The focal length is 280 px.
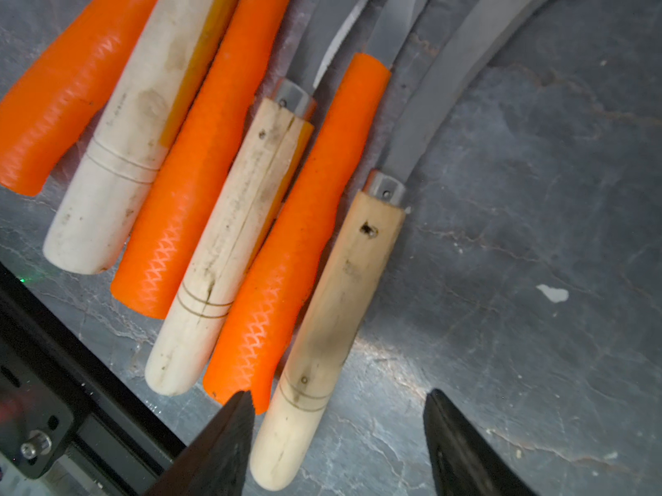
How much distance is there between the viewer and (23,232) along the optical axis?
161 millimetres

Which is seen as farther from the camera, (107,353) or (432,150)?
(107,353)

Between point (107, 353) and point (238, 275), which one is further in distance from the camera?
point (107, 353)

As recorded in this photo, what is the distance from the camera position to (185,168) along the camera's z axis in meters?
0.113

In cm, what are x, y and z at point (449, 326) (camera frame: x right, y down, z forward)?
(5.1, 3.2, 11.8)

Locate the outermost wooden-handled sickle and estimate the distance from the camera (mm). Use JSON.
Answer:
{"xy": [331, 309], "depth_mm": 105}

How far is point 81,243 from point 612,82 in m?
0.203

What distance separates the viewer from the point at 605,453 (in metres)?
0.113

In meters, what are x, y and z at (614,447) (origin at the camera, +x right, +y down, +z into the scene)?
(0.118, 0.077, 0.111)

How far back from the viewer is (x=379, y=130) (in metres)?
0.110

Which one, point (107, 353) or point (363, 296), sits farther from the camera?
point (107, 353)

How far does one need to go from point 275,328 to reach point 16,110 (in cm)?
13.9

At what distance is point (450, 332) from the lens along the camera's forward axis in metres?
0.118

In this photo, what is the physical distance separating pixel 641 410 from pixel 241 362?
0.162m

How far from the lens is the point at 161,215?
118mm

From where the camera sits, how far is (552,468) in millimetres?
118

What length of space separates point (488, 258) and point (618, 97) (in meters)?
0.066

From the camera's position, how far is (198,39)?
102 millimetres
